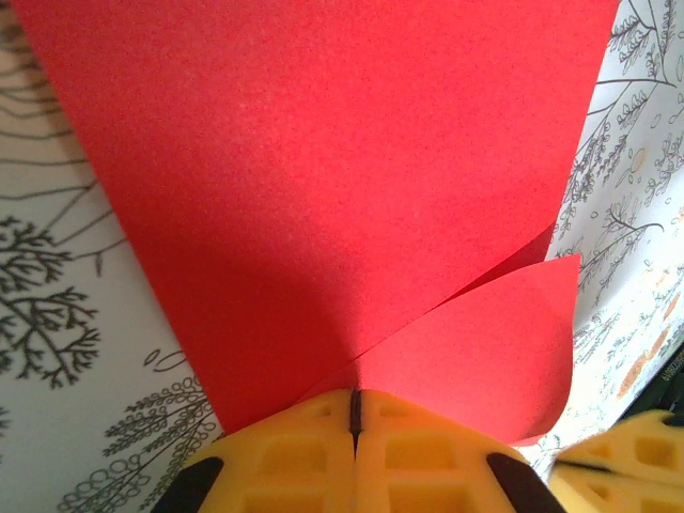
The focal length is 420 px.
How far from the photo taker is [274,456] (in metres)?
0.070

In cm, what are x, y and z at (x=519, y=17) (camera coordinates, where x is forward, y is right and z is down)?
(8.1, 3.4, -4.7)

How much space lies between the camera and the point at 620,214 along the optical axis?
6.14 inches

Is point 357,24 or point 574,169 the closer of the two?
point 357,24

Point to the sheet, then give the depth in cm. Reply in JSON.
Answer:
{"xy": [320, 161], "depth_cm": 6.5}

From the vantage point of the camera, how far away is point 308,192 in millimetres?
65

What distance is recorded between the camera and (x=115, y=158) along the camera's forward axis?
0.156 ft

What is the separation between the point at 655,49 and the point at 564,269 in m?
0.070

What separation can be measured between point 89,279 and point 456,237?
72 millimetres

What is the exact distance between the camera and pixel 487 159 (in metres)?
0.092

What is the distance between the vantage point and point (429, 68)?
72 mm

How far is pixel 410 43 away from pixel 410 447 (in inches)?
2.64

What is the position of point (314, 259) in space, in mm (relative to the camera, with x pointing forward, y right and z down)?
(71, -5, 0)

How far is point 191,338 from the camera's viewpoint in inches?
2.48

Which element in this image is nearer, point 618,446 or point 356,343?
point 356,343

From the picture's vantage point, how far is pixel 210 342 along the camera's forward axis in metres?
0.065

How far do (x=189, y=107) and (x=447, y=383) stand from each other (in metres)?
0.094

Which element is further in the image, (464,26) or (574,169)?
(574,169)
